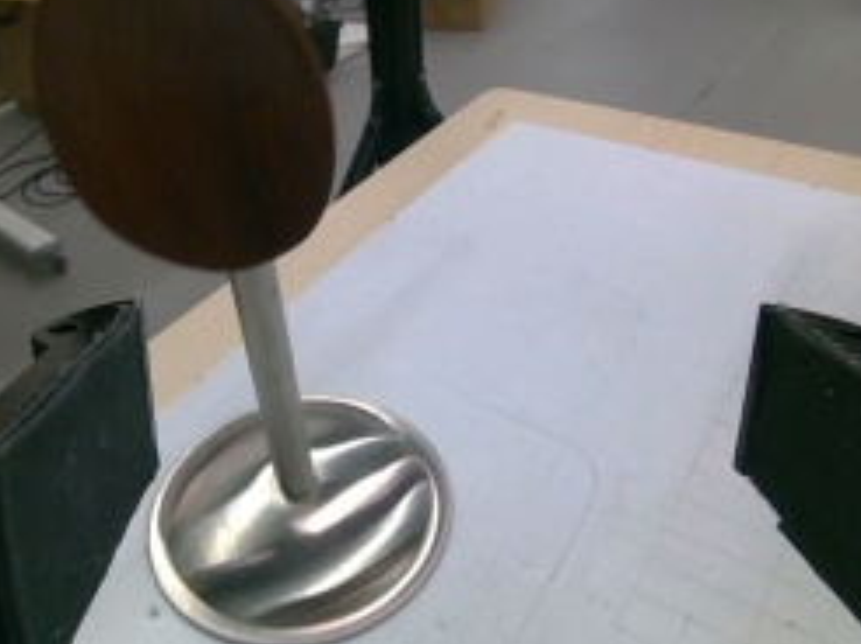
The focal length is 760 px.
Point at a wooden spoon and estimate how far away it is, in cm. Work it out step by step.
Location: (183, 96)
Edge pixels: (40, 78), (320, 78)
Size in pixels = 320 - 40 = 280 px
True size ≈ 6.6 cm
Depth = focal length * true size / size in pixels = 760 * 6.6 / 280 = 17.9 cm
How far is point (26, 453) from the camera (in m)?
0.067
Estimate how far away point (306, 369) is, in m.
0.457
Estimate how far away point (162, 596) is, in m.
0.345
